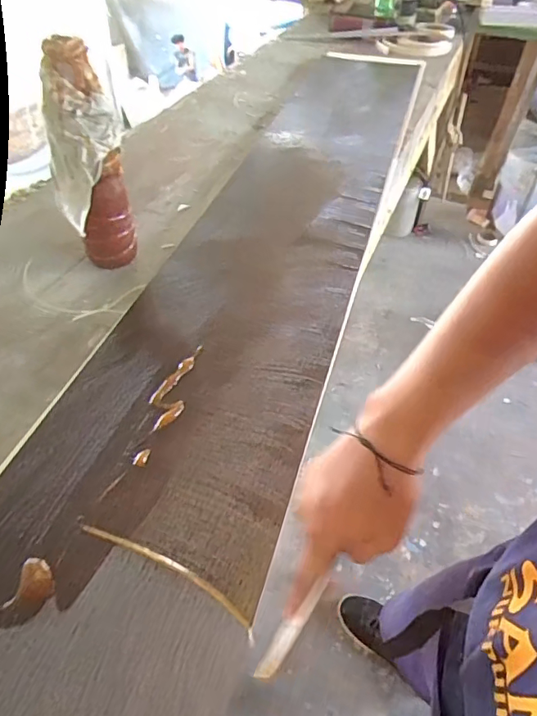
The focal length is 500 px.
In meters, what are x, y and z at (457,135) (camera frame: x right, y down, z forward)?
(0.757, -0.891, 2.011)

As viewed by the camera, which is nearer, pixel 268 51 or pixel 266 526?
pixel 266 526

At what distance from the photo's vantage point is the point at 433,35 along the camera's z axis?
1641 mm

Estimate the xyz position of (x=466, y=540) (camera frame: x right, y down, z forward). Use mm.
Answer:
(512, 472, 1299)

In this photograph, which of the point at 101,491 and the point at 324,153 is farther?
the point at 324,153

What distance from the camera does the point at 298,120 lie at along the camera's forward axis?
1.208m

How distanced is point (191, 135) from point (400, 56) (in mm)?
813

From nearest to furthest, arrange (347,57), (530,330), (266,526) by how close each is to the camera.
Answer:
(530,330)
(266,526)
(347,57)

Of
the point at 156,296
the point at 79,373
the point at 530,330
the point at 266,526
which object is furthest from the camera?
the point at 156,296

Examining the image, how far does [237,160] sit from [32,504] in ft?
2.780

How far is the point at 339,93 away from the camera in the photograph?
130.3cm

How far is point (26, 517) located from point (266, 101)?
1158mm

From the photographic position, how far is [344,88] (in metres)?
1.328

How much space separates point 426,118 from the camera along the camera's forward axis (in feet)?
4.470

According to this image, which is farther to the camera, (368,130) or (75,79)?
(368,130)

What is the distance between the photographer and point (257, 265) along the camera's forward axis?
0.780m

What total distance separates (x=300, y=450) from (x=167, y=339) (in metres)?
0.236

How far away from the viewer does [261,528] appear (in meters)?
0.486

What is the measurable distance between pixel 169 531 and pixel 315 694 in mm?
835

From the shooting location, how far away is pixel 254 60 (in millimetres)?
1473

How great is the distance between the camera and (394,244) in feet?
7.080

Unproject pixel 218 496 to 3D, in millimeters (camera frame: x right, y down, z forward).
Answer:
(-51, 142, 512)

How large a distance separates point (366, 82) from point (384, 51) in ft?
0.956
